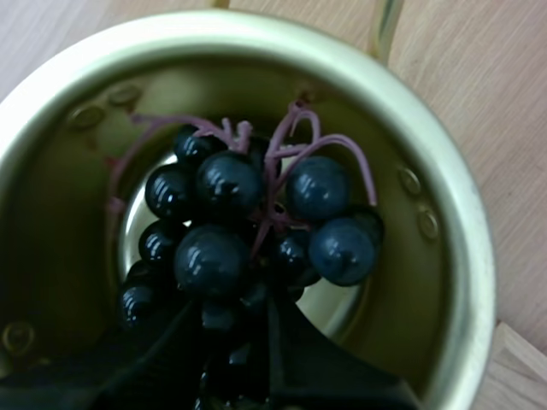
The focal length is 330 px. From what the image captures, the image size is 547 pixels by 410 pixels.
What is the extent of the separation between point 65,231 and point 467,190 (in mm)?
143

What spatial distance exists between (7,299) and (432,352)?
5.49 inches

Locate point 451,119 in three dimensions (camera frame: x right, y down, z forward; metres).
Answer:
(0.085, -0.043, 0.160)

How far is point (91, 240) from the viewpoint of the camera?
0.15m

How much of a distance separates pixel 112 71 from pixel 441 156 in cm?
9.4

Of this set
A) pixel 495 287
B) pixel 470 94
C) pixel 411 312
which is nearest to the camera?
pixel 495 287

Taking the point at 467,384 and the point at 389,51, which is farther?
the point at 389,51

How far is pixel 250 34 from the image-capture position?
8.7cm

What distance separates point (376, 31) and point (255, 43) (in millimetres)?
99

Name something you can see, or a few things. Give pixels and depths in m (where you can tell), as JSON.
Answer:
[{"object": "pot", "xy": [444, 214], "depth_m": 0.093}, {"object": "grapes", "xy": [230, 223]}]

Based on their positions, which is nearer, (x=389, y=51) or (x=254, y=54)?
(x=254, y=54)

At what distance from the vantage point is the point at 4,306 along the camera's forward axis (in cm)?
11.0

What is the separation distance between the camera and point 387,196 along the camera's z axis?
11.9 cm

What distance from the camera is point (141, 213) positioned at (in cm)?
16.1

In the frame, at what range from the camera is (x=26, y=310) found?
11.8 centimetres

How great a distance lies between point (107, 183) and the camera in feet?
0.47

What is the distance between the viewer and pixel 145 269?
0.376ft

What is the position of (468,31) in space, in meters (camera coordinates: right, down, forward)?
(0.093, -0.085, 0.158)
